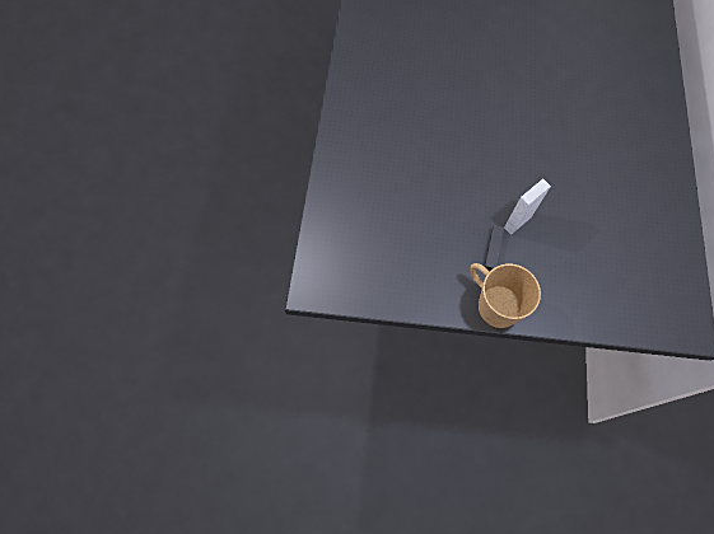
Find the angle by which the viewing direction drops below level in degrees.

approximately 68°

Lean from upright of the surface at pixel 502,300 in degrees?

approximately 90°

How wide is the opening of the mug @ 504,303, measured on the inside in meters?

approximately 0.09 m

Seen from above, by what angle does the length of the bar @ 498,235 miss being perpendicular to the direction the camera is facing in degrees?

approximately 74°

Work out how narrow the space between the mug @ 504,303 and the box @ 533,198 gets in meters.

approximately 0.10 m

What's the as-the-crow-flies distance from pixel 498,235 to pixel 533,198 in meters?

approximately 0.12 m

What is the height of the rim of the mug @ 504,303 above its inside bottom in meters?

approximately 0.08 m

